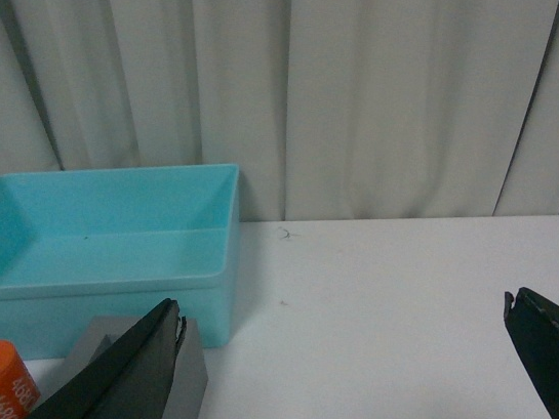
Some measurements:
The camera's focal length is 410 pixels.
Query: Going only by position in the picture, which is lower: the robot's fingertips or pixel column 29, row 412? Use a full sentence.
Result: In the picture, pixel column 29, row 412 appears lower than the robot's fingertips.
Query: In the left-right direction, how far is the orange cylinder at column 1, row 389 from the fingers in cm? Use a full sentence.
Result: Relative to the jaws, the side-to-side position of the orange cylinder at column 1, row 389 is 22.6 cm to the left.
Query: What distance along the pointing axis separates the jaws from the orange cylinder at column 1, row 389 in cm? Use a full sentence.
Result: In the pointing direction, the distance still to close between the jaws and the orange cylinder at column 1, row 389 is 11.6 cm.
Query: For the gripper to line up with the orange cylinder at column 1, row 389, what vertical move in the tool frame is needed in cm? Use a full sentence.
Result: Aligning the fingers with the orange cylinder at column 1, row 389, as seen in the wrist camera, takes a vertical move of 19.5 cm down.
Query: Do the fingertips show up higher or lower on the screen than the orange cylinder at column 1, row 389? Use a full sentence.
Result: In the picture, the fingertips appear higher than the orange cylinder at column 1, row 389.
